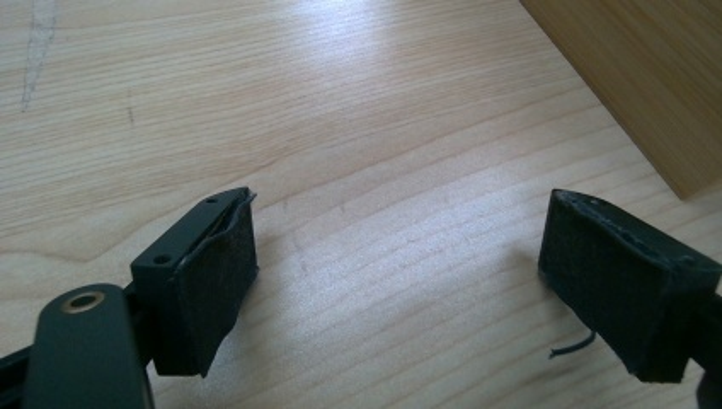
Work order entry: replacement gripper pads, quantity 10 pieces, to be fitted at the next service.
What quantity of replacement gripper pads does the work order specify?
The work order specifies 10 pieces.
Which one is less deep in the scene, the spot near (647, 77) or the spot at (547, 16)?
The spot near (647, 77)
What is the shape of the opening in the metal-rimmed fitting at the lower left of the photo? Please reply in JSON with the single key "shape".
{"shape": "round"}
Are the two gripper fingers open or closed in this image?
The two gripper fingers are open, with a clear gap between them.
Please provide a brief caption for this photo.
Black gripper fingers above a wood-grain surface
